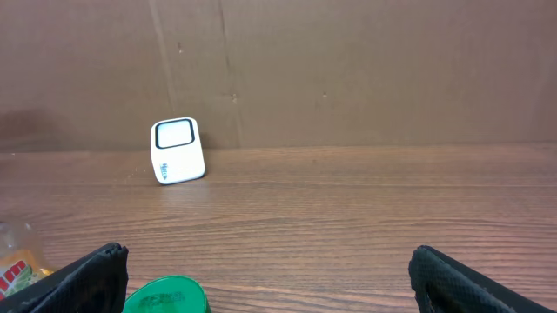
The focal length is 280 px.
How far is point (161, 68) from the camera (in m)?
0.60
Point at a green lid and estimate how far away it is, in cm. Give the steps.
Location: (172, 295)
Opposite edges: (131, 294), (204, 294)
Size in the image = 204 - 131 = 73 px
True size ≈ 5.6 cm
Distance from the camera = focal length * true size / size in the image = 280 * 5.6 / 73 = 21.5 cm
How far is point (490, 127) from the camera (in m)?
0.56
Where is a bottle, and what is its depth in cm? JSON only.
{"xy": [26, 268], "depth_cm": 22.8}
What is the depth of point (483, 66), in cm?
51.4
